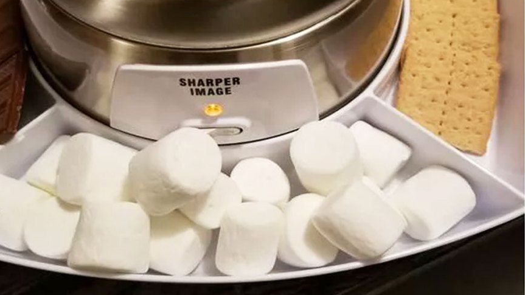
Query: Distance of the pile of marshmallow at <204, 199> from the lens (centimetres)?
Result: About 49.6 cm.
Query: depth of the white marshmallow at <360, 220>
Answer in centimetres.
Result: About 48.1 cm.
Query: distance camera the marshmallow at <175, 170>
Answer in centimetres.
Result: About 47.9 cm.
